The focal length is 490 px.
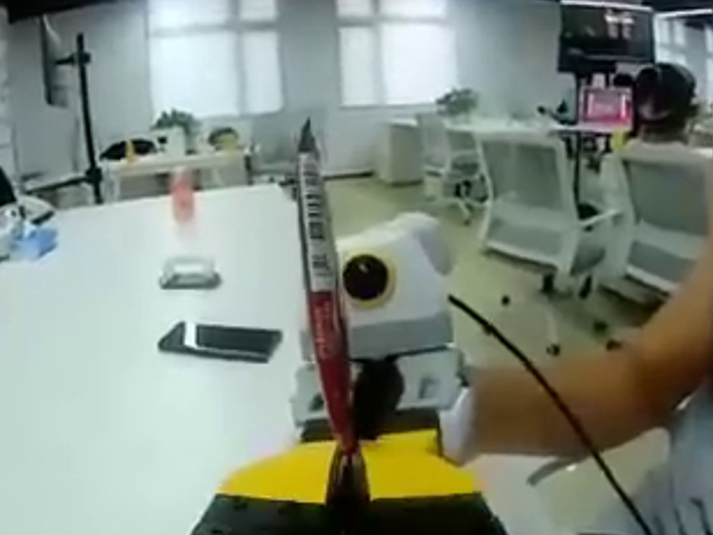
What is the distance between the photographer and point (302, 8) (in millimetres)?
4761

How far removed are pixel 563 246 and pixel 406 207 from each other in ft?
9.366

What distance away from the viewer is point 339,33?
4.902 meters

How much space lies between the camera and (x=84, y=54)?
1.723 metres

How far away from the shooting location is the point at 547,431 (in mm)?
328

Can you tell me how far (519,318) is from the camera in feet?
7.722

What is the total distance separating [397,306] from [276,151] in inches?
177.47

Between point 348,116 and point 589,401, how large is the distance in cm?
519.4

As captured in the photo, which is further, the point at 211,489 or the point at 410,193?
the point at 410,193

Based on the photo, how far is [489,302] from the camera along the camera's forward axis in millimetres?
2581

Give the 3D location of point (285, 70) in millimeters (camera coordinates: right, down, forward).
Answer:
(-777, -2113, 4941)

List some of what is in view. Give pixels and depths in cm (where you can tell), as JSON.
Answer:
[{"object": "white table", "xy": [33, 424], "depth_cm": 45.4}, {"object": "thin red strip", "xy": [322, 286]}]

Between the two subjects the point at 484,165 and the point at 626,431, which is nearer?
the point at 626,431

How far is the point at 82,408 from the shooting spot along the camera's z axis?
0.496 meters

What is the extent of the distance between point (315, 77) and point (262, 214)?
13.531ft

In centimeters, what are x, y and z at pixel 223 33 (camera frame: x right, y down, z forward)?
(-146.4, -249.7, 470.9)

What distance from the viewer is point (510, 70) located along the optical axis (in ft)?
17.269
